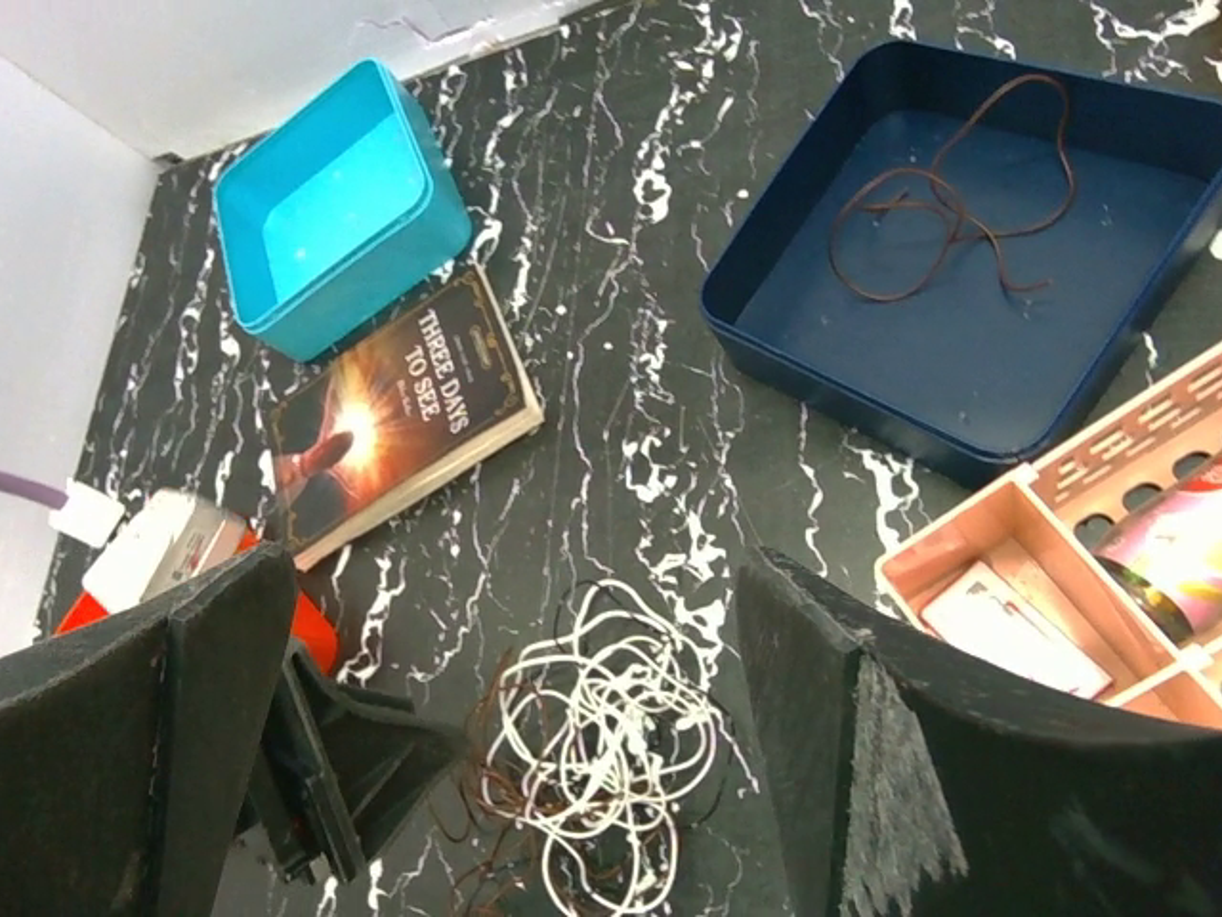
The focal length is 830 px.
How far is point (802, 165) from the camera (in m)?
0.455
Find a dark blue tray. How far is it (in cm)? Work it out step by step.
Position in the image: (963, 371)
Edge pixels: (841, 421), (1084, 76)
Apparent span = √((1084 - 841)² + (421 - 76)²) = 422 px
Actual span ≈ 19.5 cm
Distance from the camera = focal length · actual span / apparent span = 830 · 19.5 / 422 = 38.4 cm
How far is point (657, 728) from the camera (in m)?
0.434
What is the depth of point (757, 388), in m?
0.469
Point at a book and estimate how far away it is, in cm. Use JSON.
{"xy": [417, 402], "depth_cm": 57.3}
